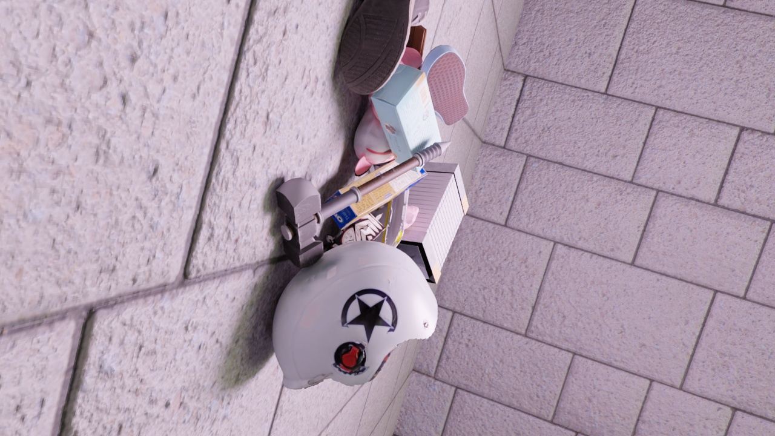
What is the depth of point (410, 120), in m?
0.852
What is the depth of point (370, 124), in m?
0.906
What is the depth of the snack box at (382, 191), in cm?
96.0
